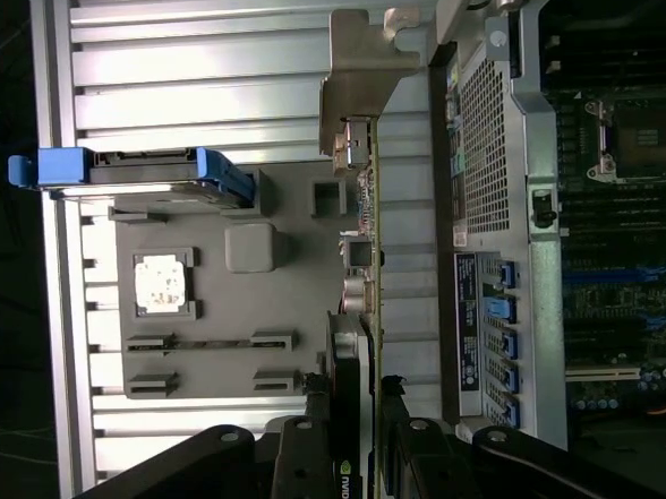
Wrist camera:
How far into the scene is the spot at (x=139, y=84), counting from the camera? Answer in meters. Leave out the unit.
0.410
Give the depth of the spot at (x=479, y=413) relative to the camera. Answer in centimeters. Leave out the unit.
38.1
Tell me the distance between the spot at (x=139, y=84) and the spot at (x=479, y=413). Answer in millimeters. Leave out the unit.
425
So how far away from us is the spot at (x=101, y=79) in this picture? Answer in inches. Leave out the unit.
16.2
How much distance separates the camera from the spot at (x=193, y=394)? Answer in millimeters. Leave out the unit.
399
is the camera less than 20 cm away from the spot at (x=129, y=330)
No
